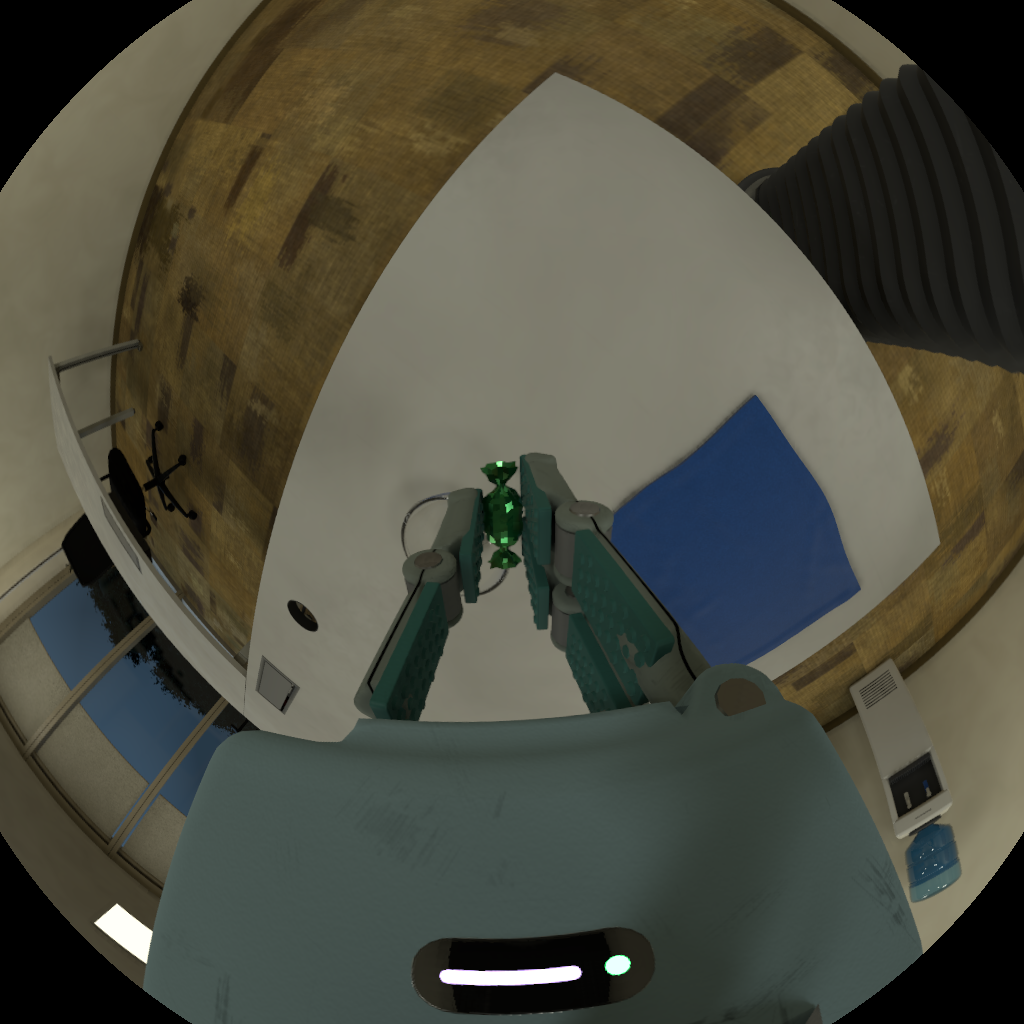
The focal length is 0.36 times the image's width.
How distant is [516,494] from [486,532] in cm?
1.9

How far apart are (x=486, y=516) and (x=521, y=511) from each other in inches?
0.54

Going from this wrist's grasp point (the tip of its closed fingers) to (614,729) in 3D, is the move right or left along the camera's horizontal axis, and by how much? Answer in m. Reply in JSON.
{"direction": "right", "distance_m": 0.016}

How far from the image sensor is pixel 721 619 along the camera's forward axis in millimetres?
394

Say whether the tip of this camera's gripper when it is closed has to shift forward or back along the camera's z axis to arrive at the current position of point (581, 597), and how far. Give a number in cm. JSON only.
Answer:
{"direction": "back", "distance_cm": 4.7}

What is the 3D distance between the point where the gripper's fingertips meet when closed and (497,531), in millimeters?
10

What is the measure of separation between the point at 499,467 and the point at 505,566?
43mm

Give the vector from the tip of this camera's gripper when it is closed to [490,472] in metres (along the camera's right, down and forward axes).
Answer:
(-0.005, -0.020, 0.003)

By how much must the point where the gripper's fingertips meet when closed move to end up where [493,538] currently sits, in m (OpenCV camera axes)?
(-0.004, 0.004, 0.012)

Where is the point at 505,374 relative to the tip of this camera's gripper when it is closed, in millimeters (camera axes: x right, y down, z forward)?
(-3, -139, 204)

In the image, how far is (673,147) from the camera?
0.188 meters

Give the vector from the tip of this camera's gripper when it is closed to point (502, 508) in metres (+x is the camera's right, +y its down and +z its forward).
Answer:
(0.000, -0.007, 0.006)

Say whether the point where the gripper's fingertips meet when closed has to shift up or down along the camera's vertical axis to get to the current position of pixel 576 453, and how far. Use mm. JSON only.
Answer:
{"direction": "up", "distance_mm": 64}

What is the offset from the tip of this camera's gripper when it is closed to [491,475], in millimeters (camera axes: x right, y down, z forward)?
(-4, -19, 3)

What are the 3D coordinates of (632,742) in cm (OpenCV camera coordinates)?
(1.4, 2.6, 3.4)

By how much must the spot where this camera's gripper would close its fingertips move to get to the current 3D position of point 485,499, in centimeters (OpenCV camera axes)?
(-0.7, -1.1, 0.9)

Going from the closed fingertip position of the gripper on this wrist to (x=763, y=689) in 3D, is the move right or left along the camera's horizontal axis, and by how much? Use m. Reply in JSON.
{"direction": "right", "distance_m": 0.038}

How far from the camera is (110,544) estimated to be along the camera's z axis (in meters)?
1.066

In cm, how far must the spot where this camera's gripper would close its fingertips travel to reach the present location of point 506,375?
24.6

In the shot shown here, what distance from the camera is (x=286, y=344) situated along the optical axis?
45.98 inches
